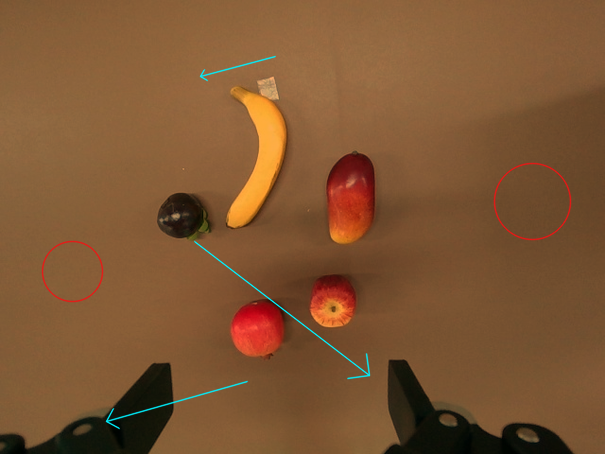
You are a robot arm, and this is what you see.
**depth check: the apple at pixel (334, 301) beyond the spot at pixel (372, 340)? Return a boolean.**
false

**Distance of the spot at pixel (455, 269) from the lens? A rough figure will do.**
53 centimeters

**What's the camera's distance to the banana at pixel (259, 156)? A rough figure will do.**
48 centimeters

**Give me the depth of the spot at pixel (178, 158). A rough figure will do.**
52 centimeters

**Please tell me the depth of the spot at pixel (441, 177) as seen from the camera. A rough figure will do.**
50 centimeters

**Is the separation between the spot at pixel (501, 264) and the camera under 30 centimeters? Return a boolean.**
false

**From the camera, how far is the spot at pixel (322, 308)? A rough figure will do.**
49 centimeters

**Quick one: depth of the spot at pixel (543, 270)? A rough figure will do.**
52 centimeters

